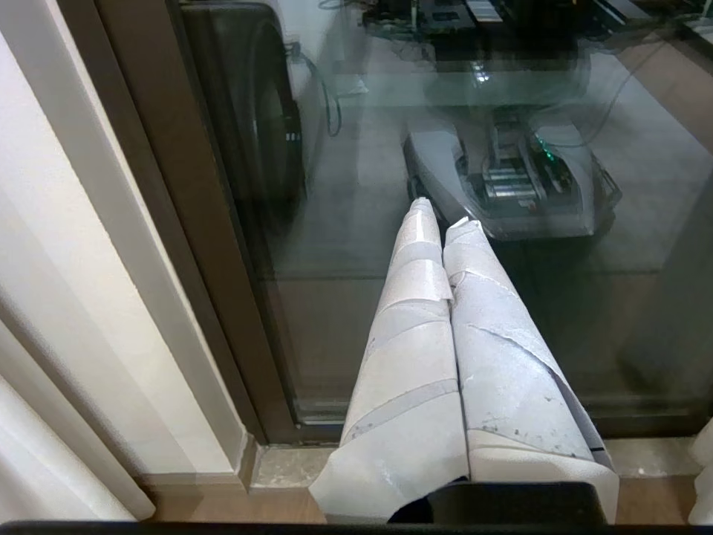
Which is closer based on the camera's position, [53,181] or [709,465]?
[53,181]

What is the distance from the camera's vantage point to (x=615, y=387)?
0.927m

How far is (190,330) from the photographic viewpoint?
77.4 centimetres

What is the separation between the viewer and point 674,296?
748 mm

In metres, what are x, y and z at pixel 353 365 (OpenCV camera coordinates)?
(-0.003, 0.184, 0.907)

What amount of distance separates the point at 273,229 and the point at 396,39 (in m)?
0.303

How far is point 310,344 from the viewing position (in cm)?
85.9

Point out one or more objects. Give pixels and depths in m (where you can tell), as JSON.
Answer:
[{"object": "door glass", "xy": [592, 312]}, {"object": "stone sill", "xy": [280, 464], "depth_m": 1.023}]

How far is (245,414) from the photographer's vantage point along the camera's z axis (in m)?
0.967

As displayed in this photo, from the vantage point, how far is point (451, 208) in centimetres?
65.7

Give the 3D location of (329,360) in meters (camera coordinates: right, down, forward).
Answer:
(-0.049, 0.173, 0.895)

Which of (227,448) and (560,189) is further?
(227,448)

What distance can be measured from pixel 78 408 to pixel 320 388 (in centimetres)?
40.4

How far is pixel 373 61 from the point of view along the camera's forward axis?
533 mm

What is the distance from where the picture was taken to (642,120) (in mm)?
563

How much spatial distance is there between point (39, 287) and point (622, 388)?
100.5 cm

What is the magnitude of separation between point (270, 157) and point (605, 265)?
20.36 inches
